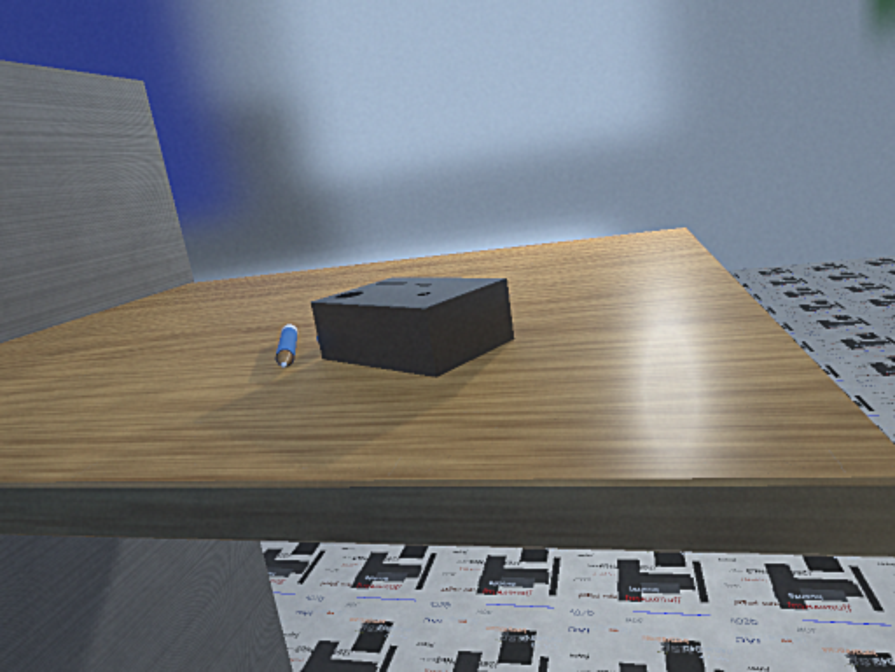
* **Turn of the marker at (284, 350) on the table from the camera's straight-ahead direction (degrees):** 10
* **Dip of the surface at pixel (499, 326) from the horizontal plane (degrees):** 90
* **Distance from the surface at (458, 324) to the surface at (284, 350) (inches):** 5
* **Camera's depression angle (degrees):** 15
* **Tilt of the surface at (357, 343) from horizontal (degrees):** 90
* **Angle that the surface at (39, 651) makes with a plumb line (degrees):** 0
